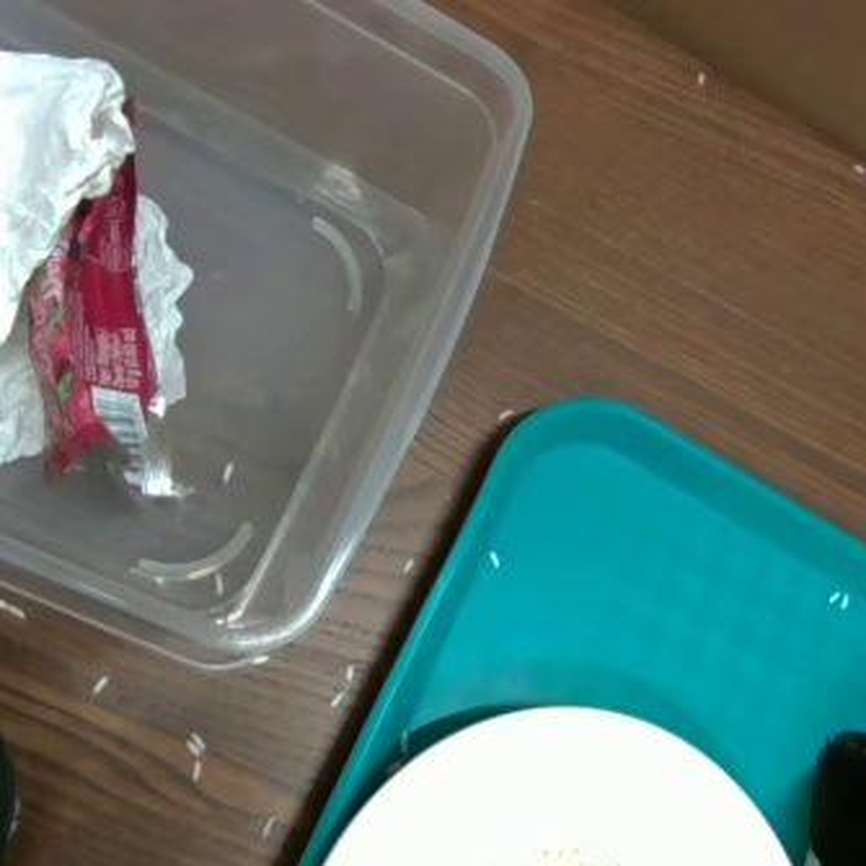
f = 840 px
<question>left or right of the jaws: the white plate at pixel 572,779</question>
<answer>right</answer>
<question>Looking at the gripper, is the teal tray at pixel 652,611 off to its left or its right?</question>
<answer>right</answer>
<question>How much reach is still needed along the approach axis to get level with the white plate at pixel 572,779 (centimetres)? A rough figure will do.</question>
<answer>~14 centimetres</answer>
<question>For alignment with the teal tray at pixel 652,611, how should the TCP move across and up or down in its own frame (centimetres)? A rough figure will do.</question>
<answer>right: 9 centimetres, then down: 12 centimetres</answer>
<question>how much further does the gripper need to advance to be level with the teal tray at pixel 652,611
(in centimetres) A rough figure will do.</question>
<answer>~20 centimetres</answer>
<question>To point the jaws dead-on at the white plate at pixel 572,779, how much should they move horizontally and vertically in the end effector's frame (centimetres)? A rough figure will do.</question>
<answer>right: 5 centimetres, then down: 15 centimetres</answer>
